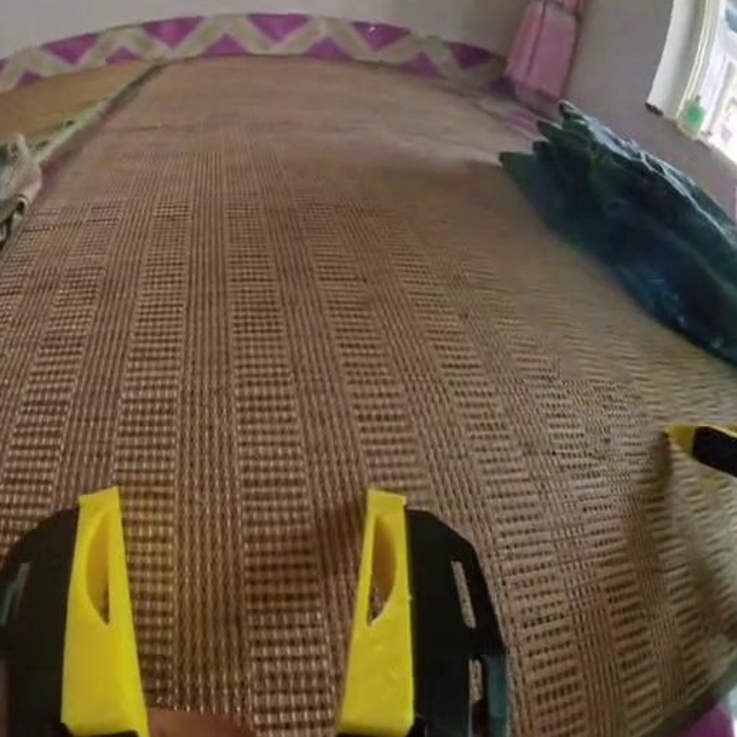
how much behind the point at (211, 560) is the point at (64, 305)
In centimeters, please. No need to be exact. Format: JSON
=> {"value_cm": 9}
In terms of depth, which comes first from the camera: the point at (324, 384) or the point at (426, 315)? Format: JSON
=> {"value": "point at (324, 384)"}
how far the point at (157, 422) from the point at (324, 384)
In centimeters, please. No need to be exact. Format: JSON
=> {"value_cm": 10}
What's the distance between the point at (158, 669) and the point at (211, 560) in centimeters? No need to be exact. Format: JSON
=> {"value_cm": 6}
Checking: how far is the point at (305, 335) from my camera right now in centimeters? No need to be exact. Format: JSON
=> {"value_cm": 27}
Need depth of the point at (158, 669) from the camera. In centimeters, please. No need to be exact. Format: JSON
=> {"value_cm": 12}
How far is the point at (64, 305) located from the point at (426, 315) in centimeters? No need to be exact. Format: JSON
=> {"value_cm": 27}
